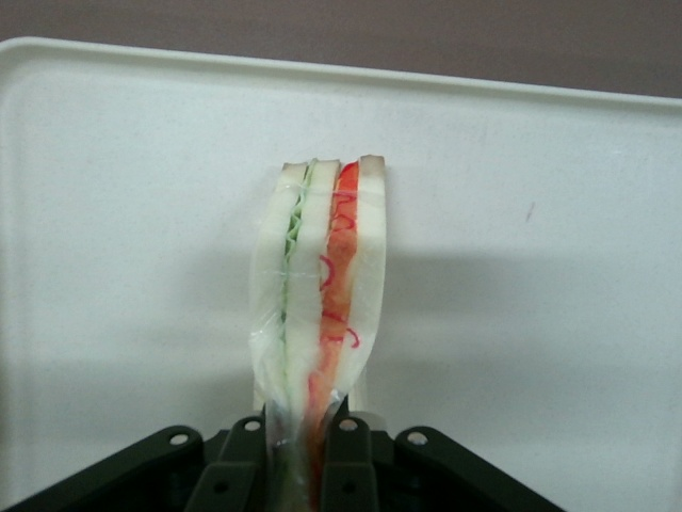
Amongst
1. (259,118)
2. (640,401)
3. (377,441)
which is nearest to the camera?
(377,441)

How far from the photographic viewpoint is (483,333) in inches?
8.21

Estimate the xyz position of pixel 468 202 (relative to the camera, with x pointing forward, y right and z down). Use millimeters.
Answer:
(199, 60, -29)

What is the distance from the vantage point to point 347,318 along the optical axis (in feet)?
0.445

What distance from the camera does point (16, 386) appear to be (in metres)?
0.202

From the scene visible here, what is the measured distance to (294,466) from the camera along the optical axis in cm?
11.7

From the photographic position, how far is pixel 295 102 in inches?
7.48

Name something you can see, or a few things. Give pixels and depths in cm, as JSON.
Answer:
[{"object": "tray", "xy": [128, 213], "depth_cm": 19.4}, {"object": "sandwich", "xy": [320, 267], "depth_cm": 14.0}]

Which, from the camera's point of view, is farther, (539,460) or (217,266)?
(539,460)

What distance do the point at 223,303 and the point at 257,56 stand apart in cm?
11.7

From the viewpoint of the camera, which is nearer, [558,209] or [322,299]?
[322,299]

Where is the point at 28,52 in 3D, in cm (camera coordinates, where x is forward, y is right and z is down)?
(18.2, -13.9, -9.2)

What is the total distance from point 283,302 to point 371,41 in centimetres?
13.0

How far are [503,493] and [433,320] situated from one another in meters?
0.119

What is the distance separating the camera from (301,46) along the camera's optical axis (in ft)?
0.617

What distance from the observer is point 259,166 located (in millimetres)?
193

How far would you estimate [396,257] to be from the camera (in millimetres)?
201

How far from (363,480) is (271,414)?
0.045 m
